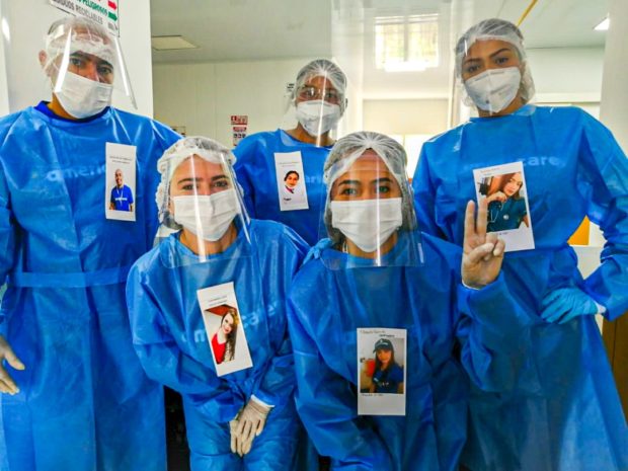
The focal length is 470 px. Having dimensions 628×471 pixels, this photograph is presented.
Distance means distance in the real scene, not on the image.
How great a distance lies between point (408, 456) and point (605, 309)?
0.67 meters

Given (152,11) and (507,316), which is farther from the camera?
(152,11)

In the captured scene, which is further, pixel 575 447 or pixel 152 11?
pixel 152 11

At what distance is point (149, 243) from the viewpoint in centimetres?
165

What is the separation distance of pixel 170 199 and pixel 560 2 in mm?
2402

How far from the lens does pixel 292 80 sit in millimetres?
2406

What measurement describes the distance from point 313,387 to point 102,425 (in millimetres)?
756

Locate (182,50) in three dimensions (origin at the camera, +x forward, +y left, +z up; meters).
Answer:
(3.54, 0.99, 1.40)

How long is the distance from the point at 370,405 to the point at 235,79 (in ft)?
8.21

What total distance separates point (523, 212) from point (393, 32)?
2.32 meters

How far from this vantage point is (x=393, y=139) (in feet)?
4.45

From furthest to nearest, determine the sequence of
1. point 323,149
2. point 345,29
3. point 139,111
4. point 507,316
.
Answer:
1. point 345,29
2. point 139,111
3. point 323,149
4. point 507,316

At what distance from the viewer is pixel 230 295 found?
1.35 meters

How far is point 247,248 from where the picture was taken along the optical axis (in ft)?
4.53

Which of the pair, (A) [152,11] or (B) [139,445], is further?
(A) [152,11]

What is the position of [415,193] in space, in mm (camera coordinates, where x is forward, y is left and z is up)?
(1561, -340, 139)

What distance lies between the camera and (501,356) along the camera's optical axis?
1.18 meters

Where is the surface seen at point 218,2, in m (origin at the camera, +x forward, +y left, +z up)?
(3.32, 0.68, 1.65)

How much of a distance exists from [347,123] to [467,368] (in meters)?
1.28

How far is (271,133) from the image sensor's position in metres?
1.89

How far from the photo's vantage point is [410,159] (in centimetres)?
161

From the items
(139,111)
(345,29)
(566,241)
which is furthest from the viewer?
(345,29)

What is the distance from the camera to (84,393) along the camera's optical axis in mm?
1476
